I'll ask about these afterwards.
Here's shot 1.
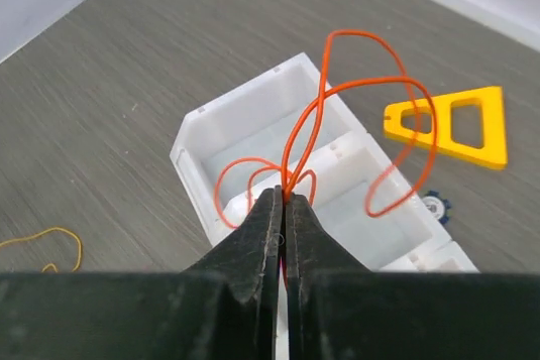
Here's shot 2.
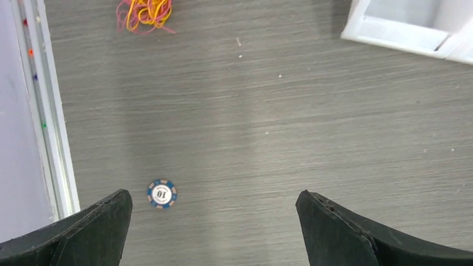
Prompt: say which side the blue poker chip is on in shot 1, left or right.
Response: Right

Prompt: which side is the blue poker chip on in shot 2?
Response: Left

